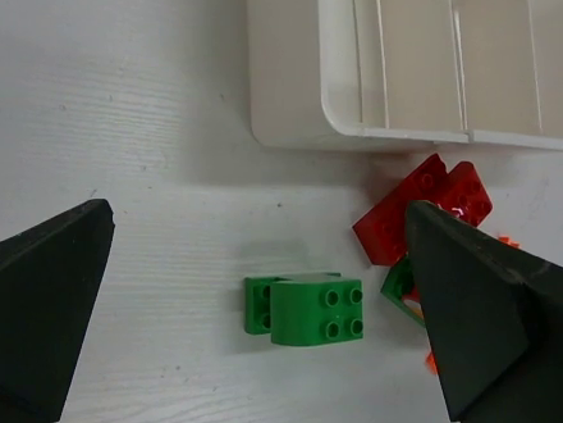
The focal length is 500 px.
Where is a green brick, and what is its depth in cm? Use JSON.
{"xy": [314, 308], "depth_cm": 25.5}
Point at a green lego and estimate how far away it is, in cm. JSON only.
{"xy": [399, 282], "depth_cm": 33.6}
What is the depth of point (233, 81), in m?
0.302
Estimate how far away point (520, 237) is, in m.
0.428
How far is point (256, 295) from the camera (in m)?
0.281
